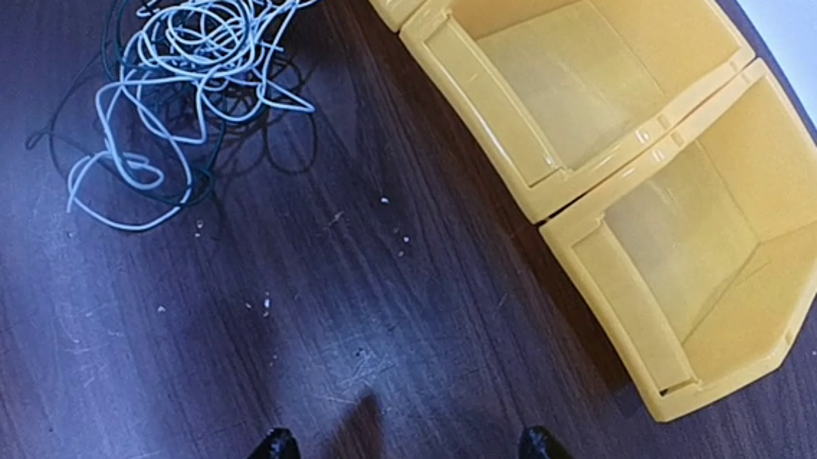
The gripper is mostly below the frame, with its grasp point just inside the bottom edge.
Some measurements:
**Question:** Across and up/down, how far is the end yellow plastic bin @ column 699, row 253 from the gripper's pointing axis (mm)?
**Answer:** Right by 186 mm, down by 54 mm

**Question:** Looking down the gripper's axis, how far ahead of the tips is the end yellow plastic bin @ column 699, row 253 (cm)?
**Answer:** 16.7 cm

